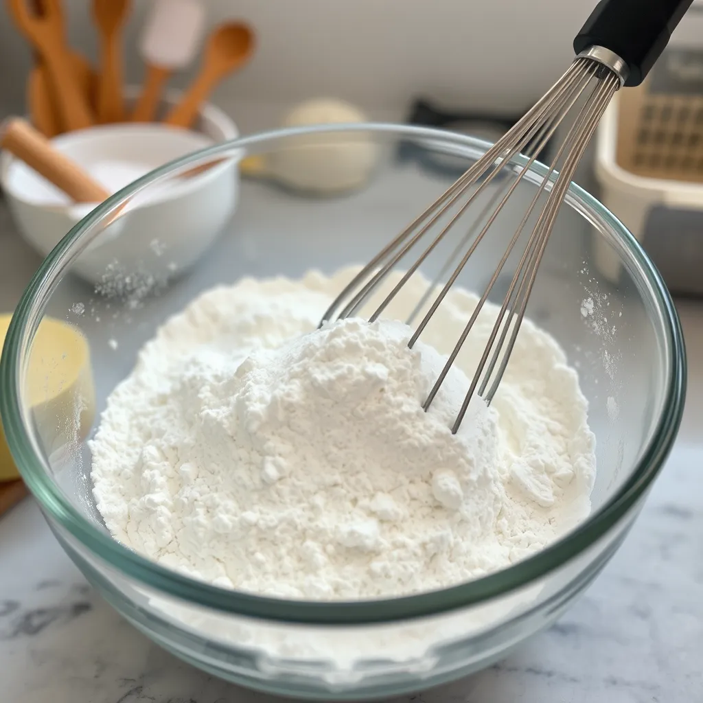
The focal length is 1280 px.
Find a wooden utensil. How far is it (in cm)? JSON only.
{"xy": [214, 68], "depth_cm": 93.3}
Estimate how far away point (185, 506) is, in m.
0.669
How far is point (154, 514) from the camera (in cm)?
67.1
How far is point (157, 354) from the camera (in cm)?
78.8
